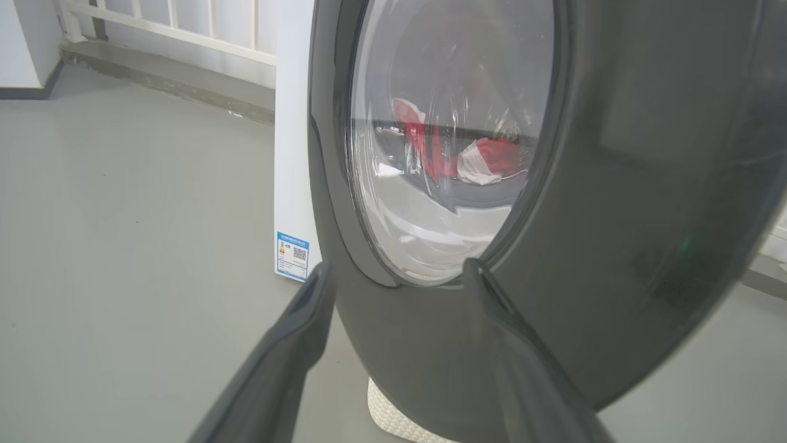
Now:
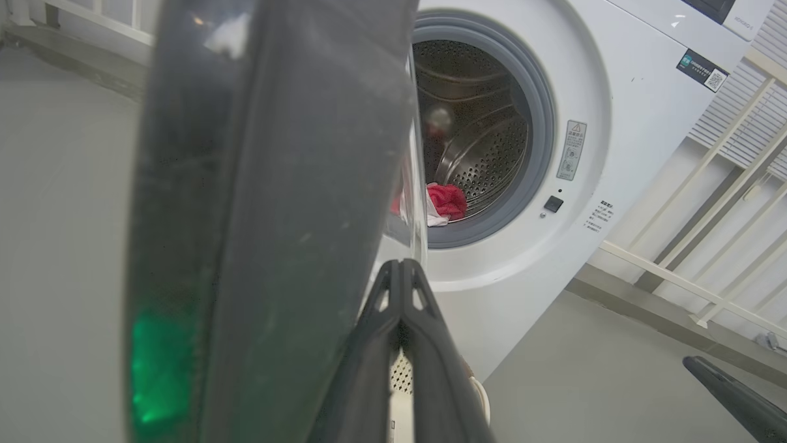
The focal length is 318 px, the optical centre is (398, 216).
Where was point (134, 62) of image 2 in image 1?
[178, 61]
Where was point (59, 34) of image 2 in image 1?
[109, 45]
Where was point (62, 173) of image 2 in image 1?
[132, 173]
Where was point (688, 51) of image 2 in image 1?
out of view
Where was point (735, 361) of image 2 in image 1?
out of view
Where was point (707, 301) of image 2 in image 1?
out of view
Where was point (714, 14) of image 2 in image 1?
out of view
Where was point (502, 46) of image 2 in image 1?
out of view
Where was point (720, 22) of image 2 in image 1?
out of view
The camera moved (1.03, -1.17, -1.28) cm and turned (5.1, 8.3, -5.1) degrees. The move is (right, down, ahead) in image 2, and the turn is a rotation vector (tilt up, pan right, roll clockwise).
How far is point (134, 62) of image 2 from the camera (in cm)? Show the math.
Match in image 1: (178, 61)
Lens distortion: too large to triangulate
Depth ≈ 131.9 cm
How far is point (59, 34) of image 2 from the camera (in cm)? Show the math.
Match in image 1: (109, 45)
Lens distortion: too large to triangulate
Depth ≈ 129.4 cm
